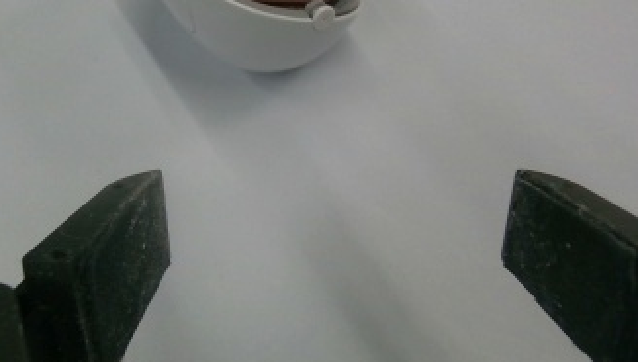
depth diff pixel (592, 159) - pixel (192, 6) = 1.1 inches
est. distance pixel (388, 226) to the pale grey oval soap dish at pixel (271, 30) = 3.5 inches
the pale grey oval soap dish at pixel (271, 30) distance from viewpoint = 6.3 inches
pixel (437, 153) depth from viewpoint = 7.4 inches
